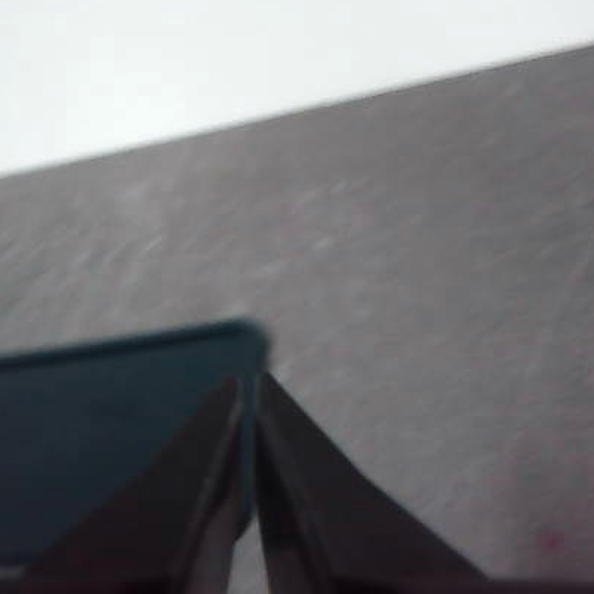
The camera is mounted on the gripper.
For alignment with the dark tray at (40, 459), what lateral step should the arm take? left: 120 mm
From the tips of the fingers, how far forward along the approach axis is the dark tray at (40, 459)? 216 mm
